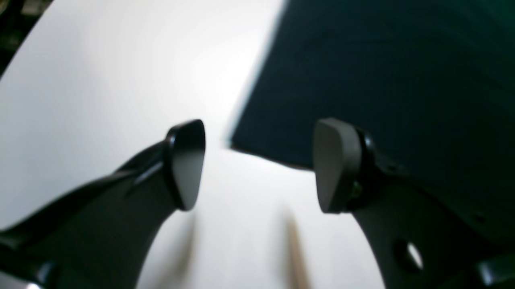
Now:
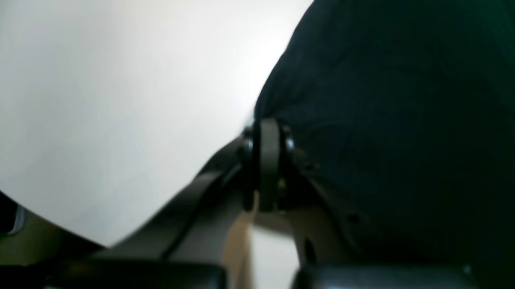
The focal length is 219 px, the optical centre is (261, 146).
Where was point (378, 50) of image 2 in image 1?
[327, 69]
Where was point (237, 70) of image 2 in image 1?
[205, 112]
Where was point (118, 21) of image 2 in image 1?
[105, 93]
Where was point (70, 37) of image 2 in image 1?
[68, 114]
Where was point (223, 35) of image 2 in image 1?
[190, 86]
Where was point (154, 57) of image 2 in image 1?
[135, 115]
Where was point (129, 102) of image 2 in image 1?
[118, 156]
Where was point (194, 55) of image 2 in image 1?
[168, 108]
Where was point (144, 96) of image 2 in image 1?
[130, 150]
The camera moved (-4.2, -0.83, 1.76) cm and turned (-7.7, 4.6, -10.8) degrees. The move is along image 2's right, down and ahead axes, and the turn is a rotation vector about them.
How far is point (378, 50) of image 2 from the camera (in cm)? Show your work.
Same point in image 1: (327, 69)
Lens distortion: small
Without the rotation = (327, 69) rotated by (7.7, -4.6, 10.8) degrees = (328, 49)
Parallax in x = 328 − 378 = -50 px
Pixels from centre = 328 − 261 = 67 px
Depth = (focal length × move right − pixels from centre × move ahead) / parallax = (219 × (-4.2) − 67 × 1.76) / (-50) = (-919.8 − 117.92) / (-50) = -1037.72 / (-50) = 20.8 cm
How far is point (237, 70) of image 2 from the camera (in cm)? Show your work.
Same point in image 1: (205, 112)
Lens distortion: small
Without the rotation = (205, 112) rotated by (7.7, -4.6, 10.8) degrees = (194, 68)
Parallax in x = 194 − 237 = -43 px
Pixels from centre = 194 − 261 = -67 px
Depth = (focal length × move right − pixels from centre × move ahead) / parallax = (219 × (-4.2) − (-67) × 1.76) / (-43) = (-919.8 − (-117.92)) / (-43) = -801.88 / (-43) = 18.6 cm
